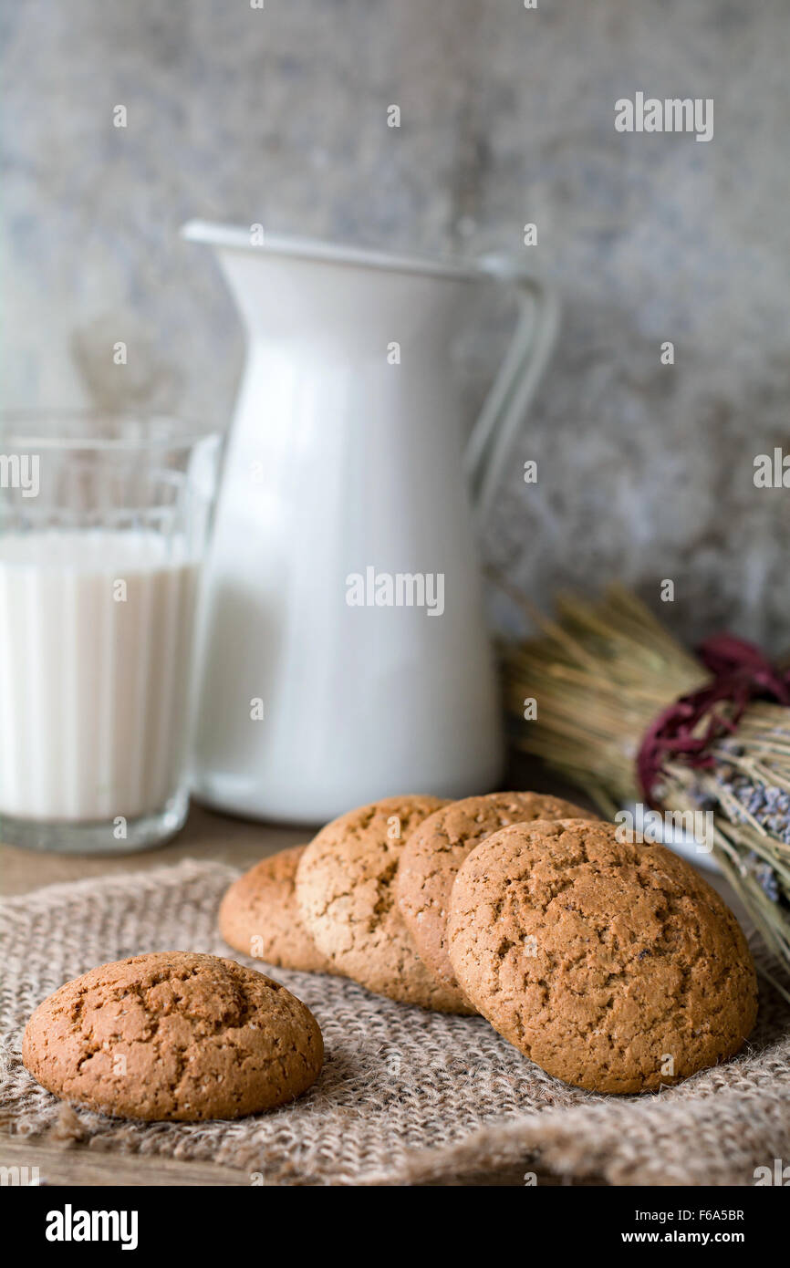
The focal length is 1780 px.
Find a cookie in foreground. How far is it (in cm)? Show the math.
Position in the image: (600, 956)
Endpoints: (458, 873), (744, 1040)
Size in pixels = √((744 - 458)² + (1040 - 873)²) = 331 px
Real size ≈ 8.0 cm
Distance from the camera = focal length × real size / size in pixels = 1780 × 8.0 / 331 = 43.0 cm
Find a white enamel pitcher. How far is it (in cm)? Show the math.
Position in the image: (350, 535)
Endpoints: (325, 819), (370, 251)
Size in pixels = √((370 - 325)² + (819 - 251)²) = 570 px
Real size ≈ 18.3 cm
Distance from the camera = focal length × real size / size in pixels = 1780 × 18.3 / 570 = 57.1 cm
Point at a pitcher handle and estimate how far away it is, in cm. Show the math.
Position in the image: (511, 378)
Endpoints: (478, 517), (534, 276)
Size in pixels = √((534 - 478)² + (517 - 276)²) = 247 px
Real size ≈ 8.4 cm
Distance from the camera = focal length × real size / size in pixels = 1780 × 8.4 / 247 = 60.5 cm
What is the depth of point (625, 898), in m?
0.434
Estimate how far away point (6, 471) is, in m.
0.560
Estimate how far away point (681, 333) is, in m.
0.657
